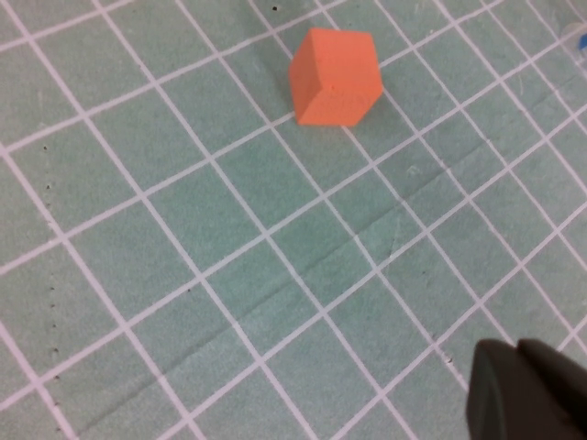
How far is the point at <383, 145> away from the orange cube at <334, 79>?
~63 mm.

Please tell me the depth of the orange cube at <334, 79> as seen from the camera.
~281 mm.

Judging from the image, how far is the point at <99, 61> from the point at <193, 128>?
~57 mm.

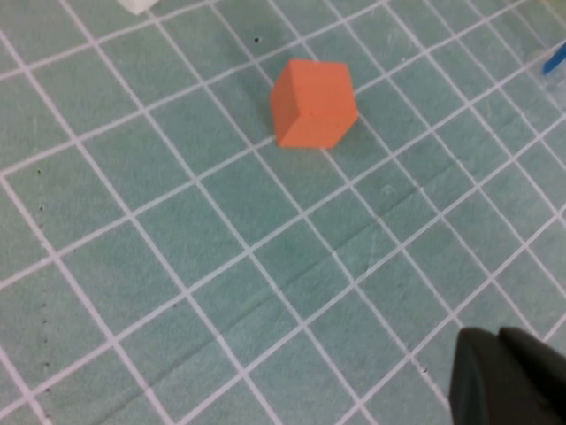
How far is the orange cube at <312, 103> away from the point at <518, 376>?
~219 mm.

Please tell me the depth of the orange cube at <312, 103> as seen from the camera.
~290 mm.

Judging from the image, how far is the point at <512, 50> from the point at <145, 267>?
~339 mm.

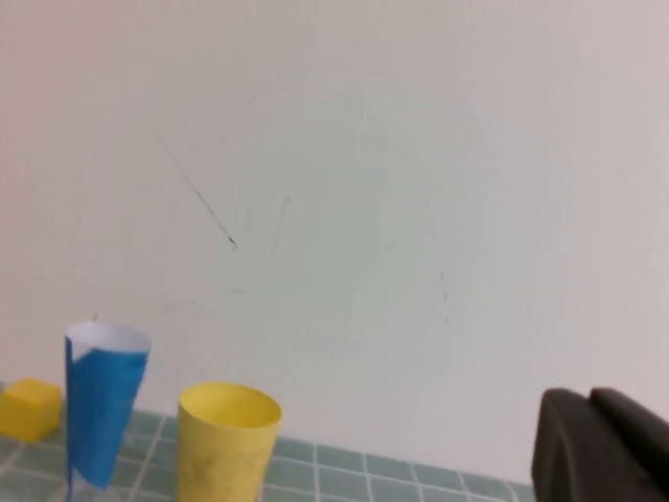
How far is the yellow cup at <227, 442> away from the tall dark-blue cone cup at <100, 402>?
~91 mm.

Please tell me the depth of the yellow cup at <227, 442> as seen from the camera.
~450 mm.

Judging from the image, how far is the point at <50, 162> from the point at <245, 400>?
~281 mm.

